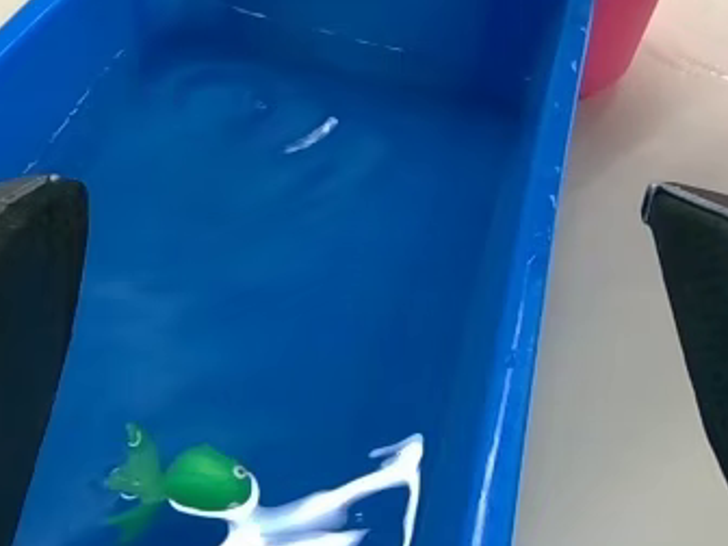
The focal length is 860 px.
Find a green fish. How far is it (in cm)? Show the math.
Position in the image: (204, 484)
Edges: (109, 477), (225, 511)
Size in the image = sqrt((225 - 109)^2 + (511 - 477)^2) = 121 px
Actual size ≈ 3.2 cm
Distance = focal length * actual size / size in the image = 860 * 3.2 / 121 = 22.7 cm
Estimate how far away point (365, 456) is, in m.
0.228
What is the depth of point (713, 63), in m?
0.417
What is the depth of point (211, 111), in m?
0.345
